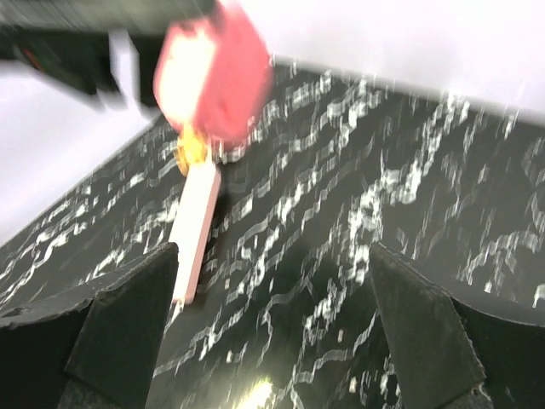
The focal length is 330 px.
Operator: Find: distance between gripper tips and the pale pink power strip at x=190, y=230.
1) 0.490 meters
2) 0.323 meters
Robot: 2
